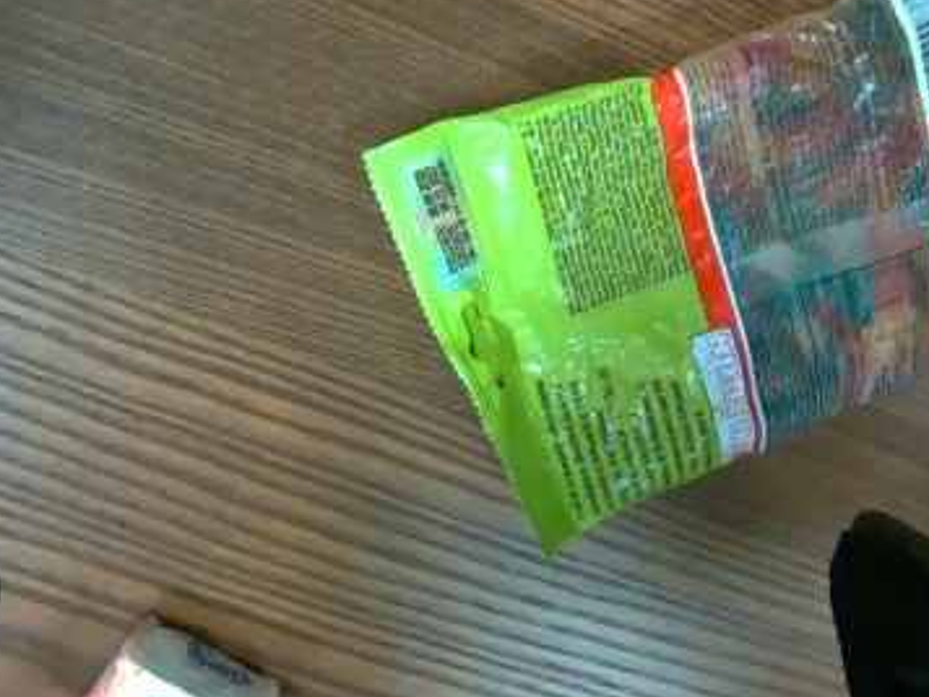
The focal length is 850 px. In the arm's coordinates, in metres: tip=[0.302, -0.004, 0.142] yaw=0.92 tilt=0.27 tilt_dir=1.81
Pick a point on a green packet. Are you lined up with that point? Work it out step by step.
Green packet: pixel (685, 235)
Going straight down, the gripper lands at: (324, 245)
Gap right in the picture: about 0.104 m
Gap up in the picture: about 0.004 m
Picture right, in the arm's axes = (cos(yaw), sin(yaw)) = (cos(0.92), sin(0.92)) = (0.606, 0.796)
Picture up, in the arm's axes = (-sin(yaw), cos(yaw)) = (-0.796, 0.606)
Move = gap right * picture right + gap up * picture up = 0.104 * (0.606, 0.796) + 0.004 * (-0.796, 0.606) = (0.060, 0.085) m
New position = tip + move = (0.302, -0.004) + (0.060, 0.085) = (0.362, 0.081) m
Distance to move = sqrt(0.060^2 + 0.085^2) = 0.104 m
Lined up (within 0.02 m)? 0.104 >= 0.02, so no
